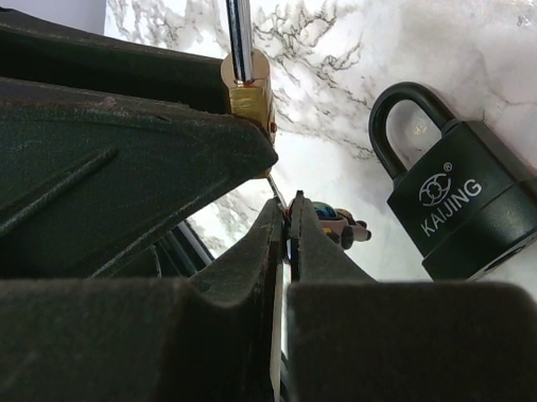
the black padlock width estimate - 5.2 cm
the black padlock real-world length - 8.6 cm
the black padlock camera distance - 15.2 cm
